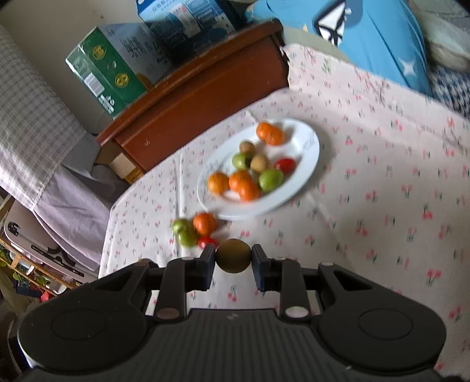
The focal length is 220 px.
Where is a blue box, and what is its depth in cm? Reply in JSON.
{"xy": [188, 26], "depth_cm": 49.4}
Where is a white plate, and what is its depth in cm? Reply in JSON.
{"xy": [301, 146], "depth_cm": 30.6}
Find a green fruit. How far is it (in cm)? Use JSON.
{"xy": [271, 178], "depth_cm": 27.1}
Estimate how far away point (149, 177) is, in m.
0.53
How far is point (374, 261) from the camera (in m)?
0.17
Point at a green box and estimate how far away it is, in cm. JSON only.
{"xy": [119, 61], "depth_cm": 34.2}
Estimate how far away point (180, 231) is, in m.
0.29
